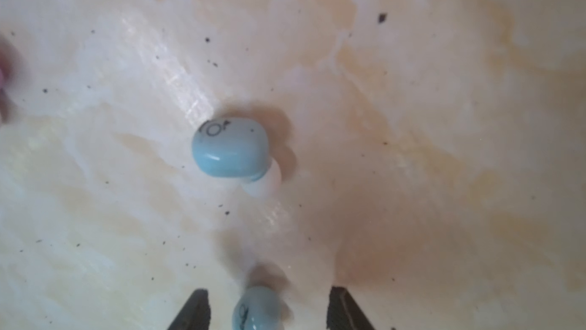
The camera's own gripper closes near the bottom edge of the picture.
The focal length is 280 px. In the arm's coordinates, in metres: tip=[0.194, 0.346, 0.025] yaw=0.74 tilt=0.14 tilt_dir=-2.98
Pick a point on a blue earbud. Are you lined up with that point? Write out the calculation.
Blue earbud: at (255, 317)
Going straight down, the gripper lands at: (272, 274)
Error right in the image ≈ -0.005 m
Error up in the image ≈ -0.008 m
Image right, in the arm's axes = (cos(yaw), sin(yaw)) = (cos(0.74), sin(0.74)) = (0.738, 0.674)
Image up, in the arm's axes = (-sin(yaw), cos(yaw)) = (-0.674, 0.738)
Move = error right × image right + error up × image up = -0.005 × (0.738, 0.674) + (-0.008) × (-0.674, 0.738) = (0.002, -0.009) m
Target = tip + move = (0.194, 0.346) + (0.002, -0.009) = (0.196, 0.337) m
Distance to move = √(0.002² + (-0.009)²) = 0.009 m
Lined up (within 0.02 m)? 0.009 < 0.02, so yes
